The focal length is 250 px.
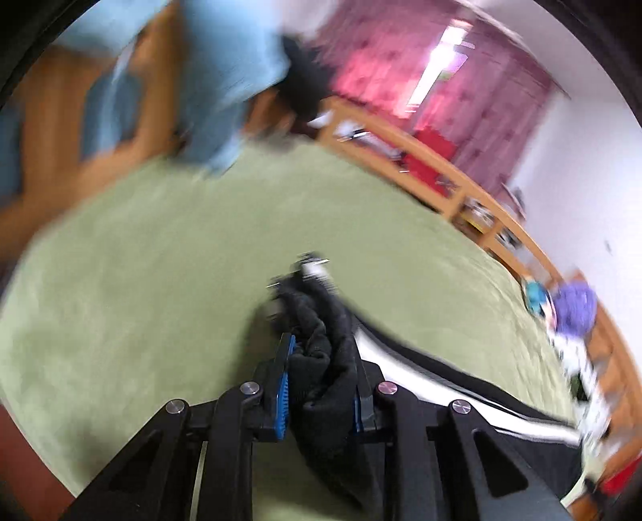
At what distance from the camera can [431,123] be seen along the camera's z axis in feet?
5.887

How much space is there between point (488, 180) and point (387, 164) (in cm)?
186.4

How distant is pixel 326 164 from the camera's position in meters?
0.831

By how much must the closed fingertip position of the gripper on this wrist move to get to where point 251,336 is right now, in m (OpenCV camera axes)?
(-0.070, 0.027, 0.119)

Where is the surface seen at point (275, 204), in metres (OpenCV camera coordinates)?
(-0.085, -0.148, 0.478)

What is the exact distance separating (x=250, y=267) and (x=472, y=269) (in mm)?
806

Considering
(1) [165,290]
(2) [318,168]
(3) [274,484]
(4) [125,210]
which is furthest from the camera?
(2) [318,168]

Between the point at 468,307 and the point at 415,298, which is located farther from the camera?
the point at 468,307

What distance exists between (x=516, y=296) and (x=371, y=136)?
1.562 metres

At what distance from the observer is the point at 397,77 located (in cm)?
163.4

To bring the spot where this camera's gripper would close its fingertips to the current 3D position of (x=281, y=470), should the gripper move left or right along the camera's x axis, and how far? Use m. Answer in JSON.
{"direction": "left", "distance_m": 0.030}

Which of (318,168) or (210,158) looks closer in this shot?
(210,158)

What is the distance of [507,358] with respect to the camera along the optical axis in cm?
46.3

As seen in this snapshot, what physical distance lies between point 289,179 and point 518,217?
225.9 centimetres

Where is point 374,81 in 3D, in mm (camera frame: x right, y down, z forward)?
(533, -1846, 1707)

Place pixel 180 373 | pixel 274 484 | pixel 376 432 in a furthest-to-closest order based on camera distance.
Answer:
pixel 180 373 > pixel 274 484 > pixel 376 432

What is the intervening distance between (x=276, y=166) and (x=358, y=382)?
26.69 inches

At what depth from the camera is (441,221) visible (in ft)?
3.206

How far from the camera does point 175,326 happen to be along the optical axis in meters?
0.215

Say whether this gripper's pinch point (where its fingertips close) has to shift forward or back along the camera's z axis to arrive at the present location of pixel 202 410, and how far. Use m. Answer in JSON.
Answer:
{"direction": "back", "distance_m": 0.060}

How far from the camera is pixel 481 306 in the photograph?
1.934ft

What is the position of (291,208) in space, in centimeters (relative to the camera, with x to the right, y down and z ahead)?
(-5.5, -14.4, 49.3)

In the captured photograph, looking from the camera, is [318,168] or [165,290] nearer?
[165,290]

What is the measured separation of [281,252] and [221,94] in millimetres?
323

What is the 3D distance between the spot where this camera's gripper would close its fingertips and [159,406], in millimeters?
152

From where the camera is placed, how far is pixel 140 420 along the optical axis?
5.33 inches

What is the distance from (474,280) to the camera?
702mm
